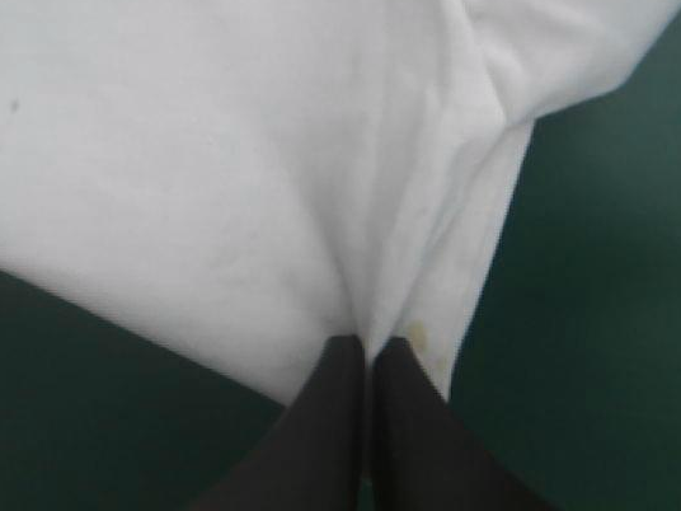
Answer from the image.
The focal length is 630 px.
### Is pixel column 421, row 422 set back farther from the camera than pixel column 52, row 37?
nope

### Quick check: how far is pixel column 245, row 320 from pixel column 400, row 348 in inches? Reply in plain English.
Taking depth into account, pixel column 245, row 320 and pixel column 400, row 348 are 1.7 inches apart.

### Report the depth value at pixel column 245, row 320. I need it in inches. Reply in plain English.
In camera coordinates, pixel column 245, row 320 has a depth of 5.6 inches.

### the depth at pixel column 18, row 406 in inches? Reply in plain English.
Pixel column 18, row 406 is at a depth of 7.3 inches.

### At what distance from the camera does pixel column 309, row 65 appear in inches? Reply in plain English.
The estimated depth of pixel column 309, row 65 from the camera is 5.2 inches.

